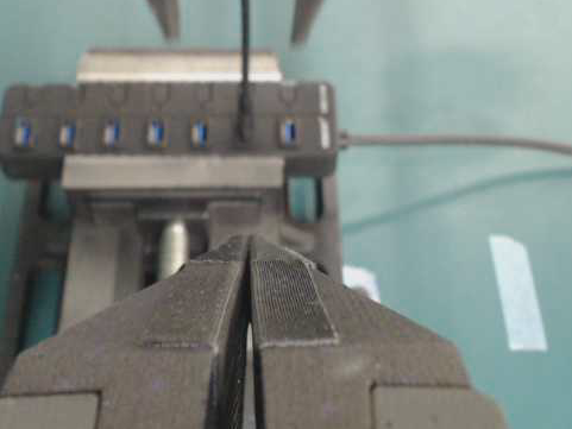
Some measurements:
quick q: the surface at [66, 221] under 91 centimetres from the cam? Yes
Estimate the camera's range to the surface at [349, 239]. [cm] It's roughly 39.4 centimetres from the lens.
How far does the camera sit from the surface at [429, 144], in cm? It's roughly 42.9 centimetres from the lens.
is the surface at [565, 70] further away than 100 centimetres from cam No
